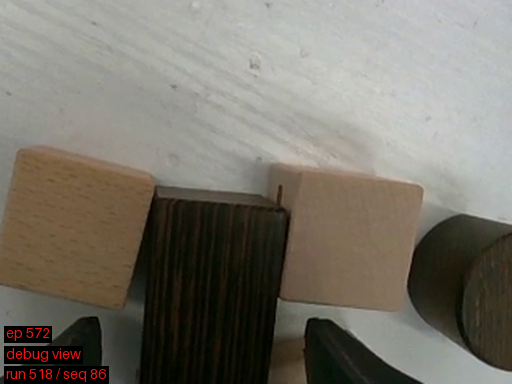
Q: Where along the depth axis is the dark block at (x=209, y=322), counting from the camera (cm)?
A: 13.5 cm
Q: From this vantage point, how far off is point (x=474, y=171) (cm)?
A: 17.0 cm
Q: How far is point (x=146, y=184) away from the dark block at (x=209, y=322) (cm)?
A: 3.3 cm
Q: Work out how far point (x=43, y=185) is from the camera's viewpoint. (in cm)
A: 12.4 cm
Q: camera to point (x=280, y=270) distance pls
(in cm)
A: 13.6 cm
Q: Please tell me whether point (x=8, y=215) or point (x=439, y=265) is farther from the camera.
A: Point (x=439, y=265)
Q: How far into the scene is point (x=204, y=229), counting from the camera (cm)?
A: 13.3 cm
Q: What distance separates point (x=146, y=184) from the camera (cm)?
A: 13.1 cm
